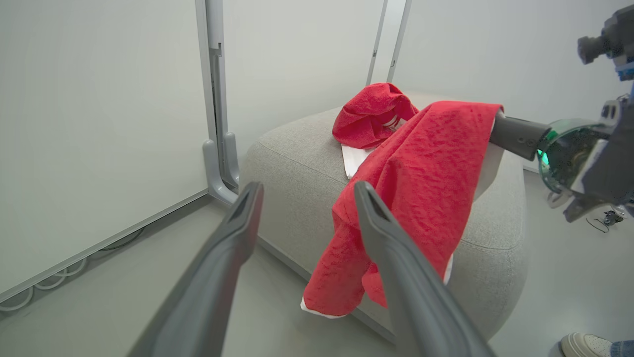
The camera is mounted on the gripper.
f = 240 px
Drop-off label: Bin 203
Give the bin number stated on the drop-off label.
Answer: Bin 203
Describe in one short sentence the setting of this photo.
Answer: It is an indoor space with a smooth grey floor and white panels behind a rounded, pale upholstered seat.
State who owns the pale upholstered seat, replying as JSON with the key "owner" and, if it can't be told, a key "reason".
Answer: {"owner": null, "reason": "The photo does not show who owns the seat."}
Say how far the point at 524,305 is from the partition posts located at 211,99. Give it in centimetres.
Answer: 100.6 centimetres
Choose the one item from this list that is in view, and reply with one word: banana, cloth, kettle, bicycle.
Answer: Cloth
